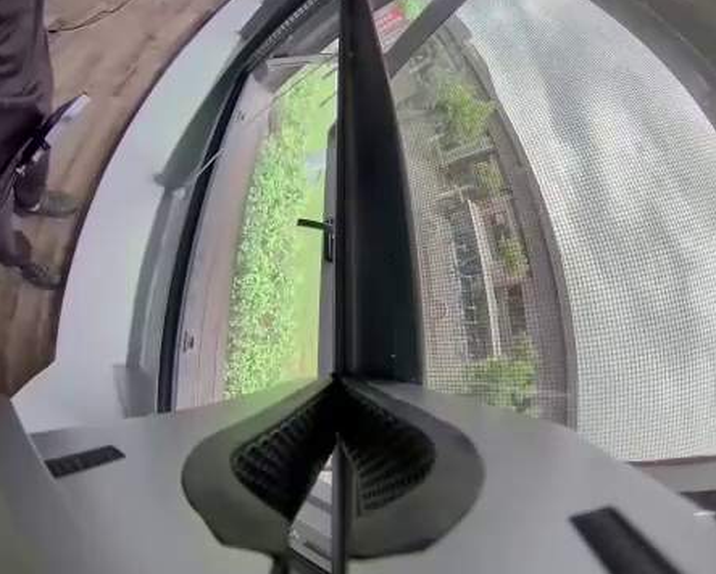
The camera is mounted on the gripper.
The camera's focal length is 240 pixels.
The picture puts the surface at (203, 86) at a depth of 1.055 m.
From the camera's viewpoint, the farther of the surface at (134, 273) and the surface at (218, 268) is the surface at (134, 273).
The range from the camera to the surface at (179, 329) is 0.324 m.
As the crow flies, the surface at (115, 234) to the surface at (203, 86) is 1.122 m.
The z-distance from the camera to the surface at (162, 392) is 0.297 m.
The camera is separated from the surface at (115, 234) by 0.736 m.
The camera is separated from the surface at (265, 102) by 0.500 m.
